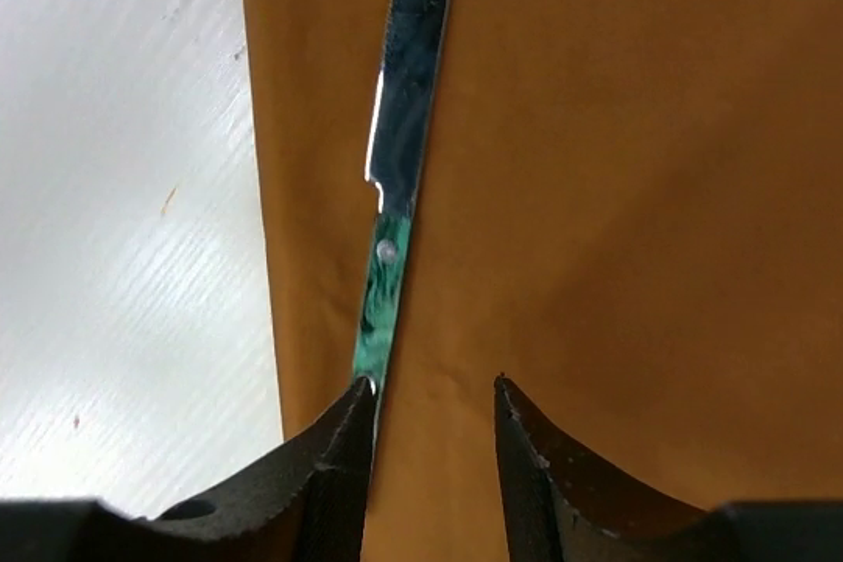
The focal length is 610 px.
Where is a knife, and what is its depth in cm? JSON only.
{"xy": [418, 8], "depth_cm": 18.3}
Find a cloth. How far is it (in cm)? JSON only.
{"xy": [678, 224], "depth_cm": 19.2}
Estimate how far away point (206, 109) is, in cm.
20.0
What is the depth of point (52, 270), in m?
0.220
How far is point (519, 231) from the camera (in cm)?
19.8
